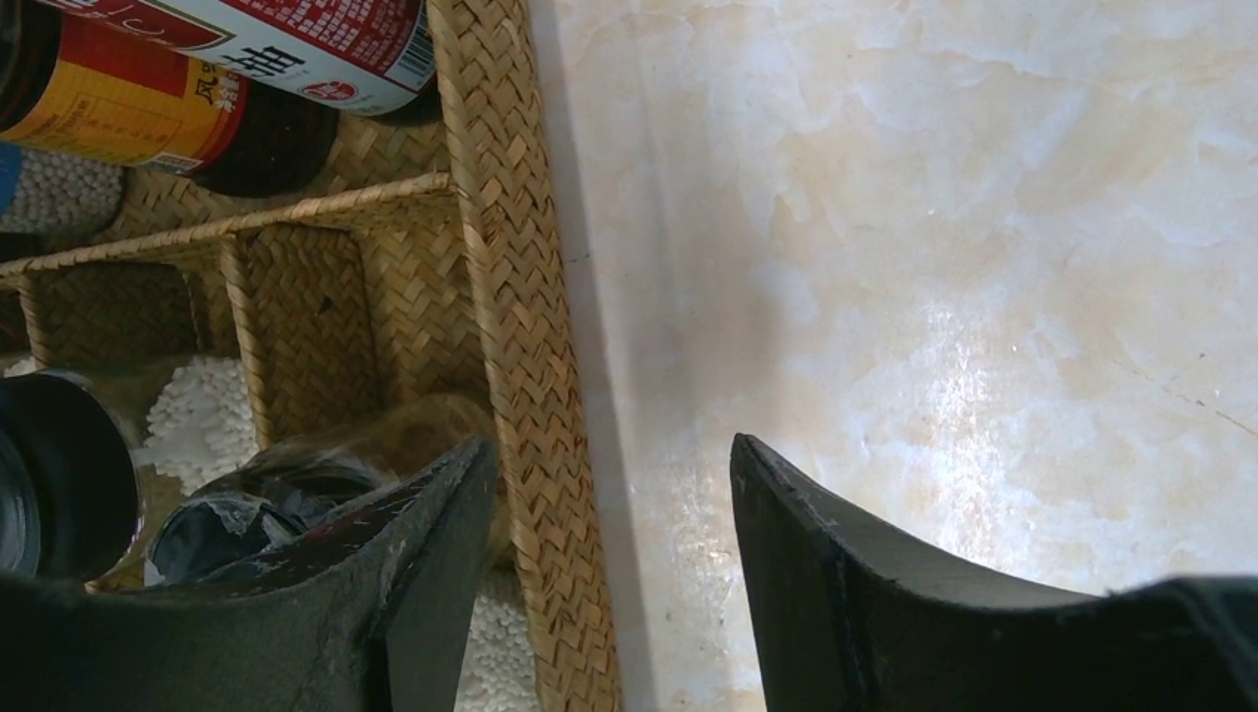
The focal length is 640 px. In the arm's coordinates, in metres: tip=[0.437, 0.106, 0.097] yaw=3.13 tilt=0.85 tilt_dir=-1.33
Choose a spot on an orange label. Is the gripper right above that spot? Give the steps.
Orange label: pixel (141, 107)
Where the gripper would land: (677, 407)
Offset right in the image ≈ -0.131 m
Offset up in the image ≈ 0.087 m
Image right, in the arm's axes = (cos(yaw), sin(yaw)) = (cos(3.13), sin(3.13)) = (-1.000, 0.012)
Image up, in the arm's axes = (-sin(yaw), cos(yaw)) = (-0.012, -1.000)
Move = offset right × image right + offset up × image up = -0.131 × (-1.000, 0.012) + 0.087 × (-0.012, -1.000) = (0.130, -0.089) m
Goal = tip + move = (0.437, 0.106) + (0.130, -0.089) = (0.567, 0.017) m
Distance to move = √(0.130² + (-0.089)²) = 0.158 m
Lined up (within 0.02 m)? 0.158 ≥ 0.02, so no
